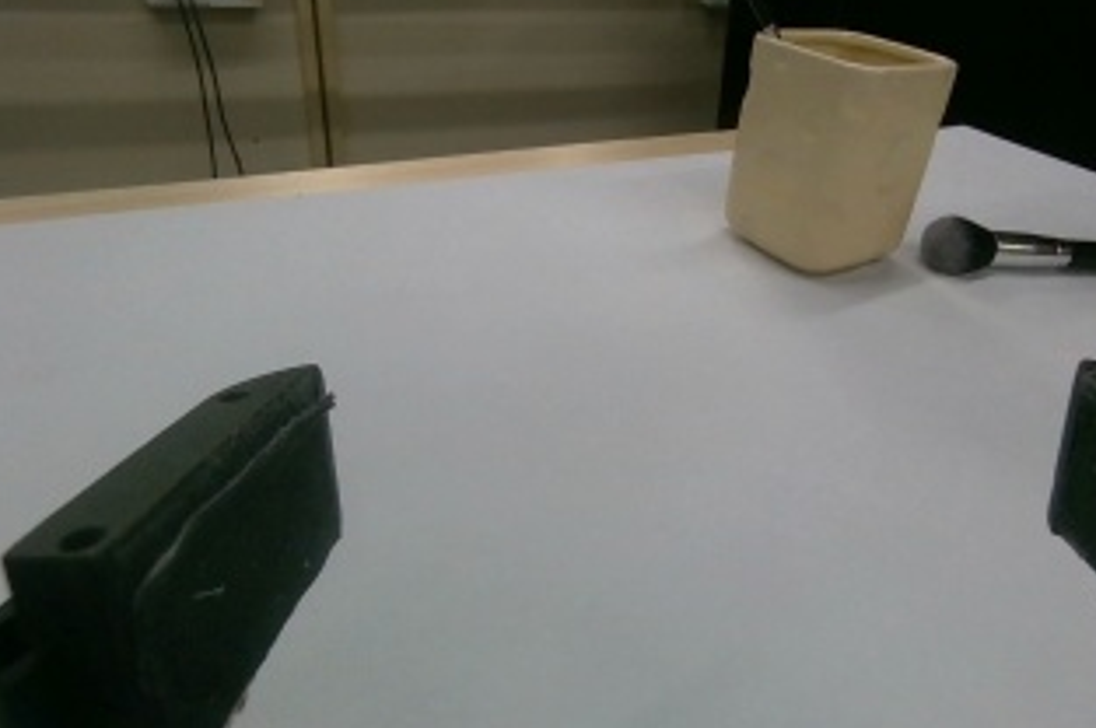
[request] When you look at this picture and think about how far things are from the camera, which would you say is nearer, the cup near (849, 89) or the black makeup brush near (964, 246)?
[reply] Weighing the cup near (849, 89) against the black makeup brush near (964, 246) for camera distance, the nearer is the cup.
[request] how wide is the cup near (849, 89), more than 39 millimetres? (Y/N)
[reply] Y
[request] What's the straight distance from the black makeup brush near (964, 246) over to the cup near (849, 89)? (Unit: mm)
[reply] The distance of the black makeup brush near (964, 246) from the cup near (849, 89) is about 124 millimetres.
